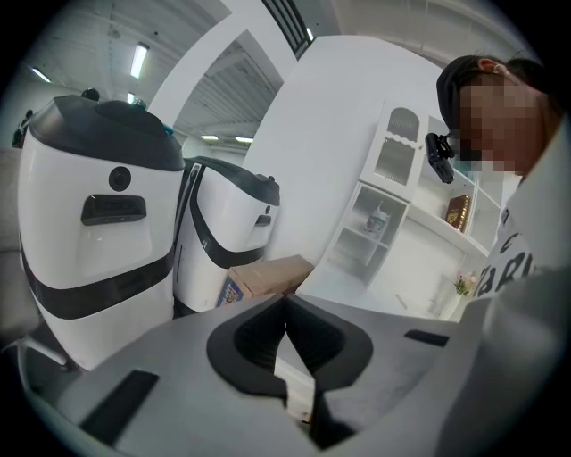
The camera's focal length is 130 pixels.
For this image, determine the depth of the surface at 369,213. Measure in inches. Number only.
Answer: 32.3
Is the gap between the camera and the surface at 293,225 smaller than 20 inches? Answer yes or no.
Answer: No
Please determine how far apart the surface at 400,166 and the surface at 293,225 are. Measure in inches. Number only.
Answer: 31.8
